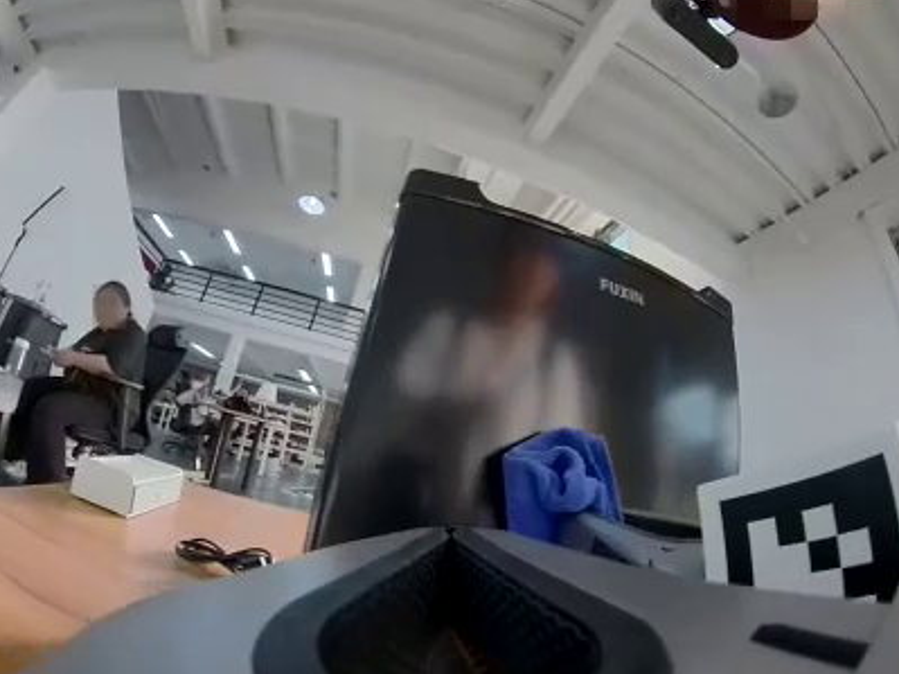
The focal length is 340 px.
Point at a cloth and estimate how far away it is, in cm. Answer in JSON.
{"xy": [562, 474], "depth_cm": 19.9}
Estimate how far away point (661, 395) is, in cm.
27.8
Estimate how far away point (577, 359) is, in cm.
26.0
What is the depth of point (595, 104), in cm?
152.8
